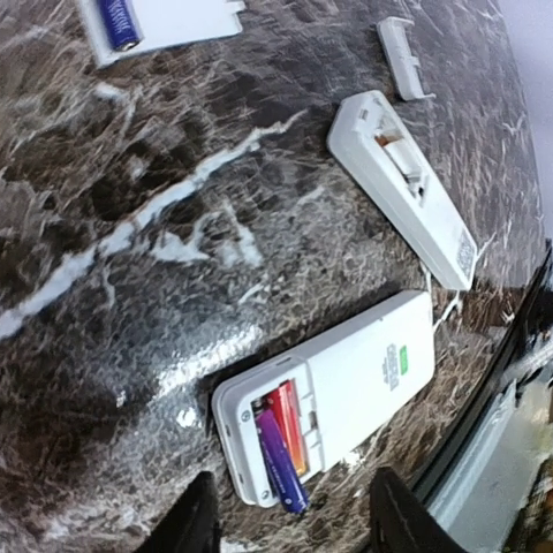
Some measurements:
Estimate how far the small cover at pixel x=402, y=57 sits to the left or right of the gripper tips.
right by 67mm
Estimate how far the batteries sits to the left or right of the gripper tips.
left by 6mm
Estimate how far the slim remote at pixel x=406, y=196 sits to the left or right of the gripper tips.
right by 54mm
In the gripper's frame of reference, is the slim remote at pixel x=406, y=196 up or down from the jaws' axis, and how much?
up by 49mm
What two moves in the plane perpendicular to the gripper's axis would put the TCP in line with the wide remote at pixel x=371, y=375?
right by 35mm, then down by 22mm
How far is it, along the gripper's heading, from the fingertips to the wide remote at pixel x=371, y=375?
~76mm
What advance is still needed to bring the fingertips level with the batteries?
~35mm
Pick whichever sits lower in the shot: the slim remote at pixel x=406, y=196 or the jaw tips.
the jaw tips
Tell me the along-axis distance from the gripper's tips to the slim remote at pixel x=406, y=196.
~119mm
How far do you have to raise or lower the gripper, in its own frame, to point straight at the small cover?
up by 125mm
